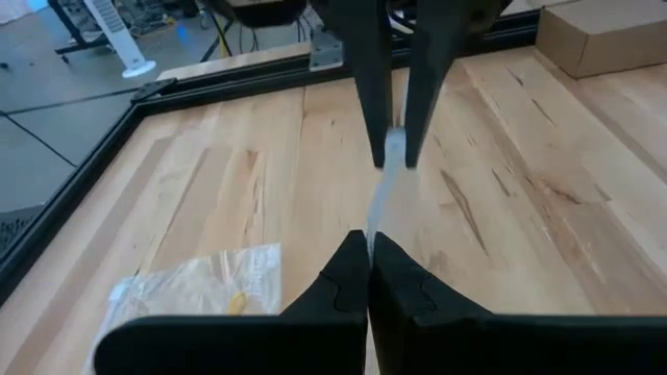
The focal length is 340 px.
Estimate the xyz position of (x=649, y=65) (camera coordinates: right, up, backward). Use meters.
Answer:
(0.354, 0.142, -0.378)

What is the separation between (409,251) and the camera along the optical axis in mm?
268

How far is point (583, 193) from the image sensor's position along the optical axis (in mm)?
275

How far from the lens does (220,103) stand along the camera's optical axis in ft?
1.72

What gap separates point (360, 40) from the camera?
0.12m

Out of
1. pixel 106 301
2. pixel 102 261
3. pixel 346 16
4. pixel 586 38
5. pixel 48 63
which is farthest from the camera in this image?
pixel 48 63

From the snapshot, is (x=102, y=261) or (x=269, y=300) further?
(x=102, y=261)

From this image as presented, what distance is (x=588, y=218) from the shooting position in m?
0.26

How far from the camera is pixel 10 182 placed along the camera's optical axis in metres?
2.07

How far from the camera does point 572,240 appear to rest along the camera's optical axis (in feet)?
0.81

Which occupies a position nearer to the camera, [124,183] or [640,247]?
[640,247]

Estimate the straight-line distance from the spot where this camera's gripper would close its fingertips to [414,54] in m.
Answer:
0.07

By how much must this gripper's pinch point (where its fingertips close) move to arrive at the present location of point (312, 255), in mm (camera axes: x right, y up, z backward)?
(-30, -35, -173)

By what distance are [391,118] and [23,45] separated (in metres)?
6.12

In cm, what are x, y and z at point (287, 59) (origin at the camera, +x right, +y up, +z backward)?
(-8.1, 21.6, -55.5)

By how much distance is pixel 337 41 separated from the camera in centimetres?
53.8

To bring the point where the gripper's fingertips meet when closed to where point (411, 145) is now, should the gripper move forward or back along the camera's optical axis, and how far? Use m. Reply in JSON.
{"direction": "forward", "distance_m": 0.021}

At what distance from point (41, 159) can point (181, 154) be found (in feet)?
8.21

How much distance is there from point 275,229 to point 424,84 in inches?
8.68

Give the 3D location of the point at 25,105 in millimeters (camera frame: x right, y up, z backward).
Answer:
(-2810, 770, -3022)

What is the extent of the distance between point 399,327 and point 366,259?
2.0 centimetres

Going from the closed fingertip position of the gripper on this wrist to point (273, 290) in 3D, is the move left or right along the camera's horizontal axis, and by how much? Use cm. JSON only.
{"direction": "left", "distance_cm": 5.9}

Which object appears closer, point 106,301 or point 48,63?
point 106,301

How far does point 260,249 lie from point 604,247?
265mm

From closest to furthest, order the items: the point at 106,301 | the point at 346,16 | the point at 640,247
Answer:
the point at 346,16
the point at 640,247
the point at 106,301

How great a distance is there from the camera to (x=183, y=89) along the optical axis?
22.50 inches

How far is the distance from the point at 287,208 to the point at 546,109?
29.5 centimetres
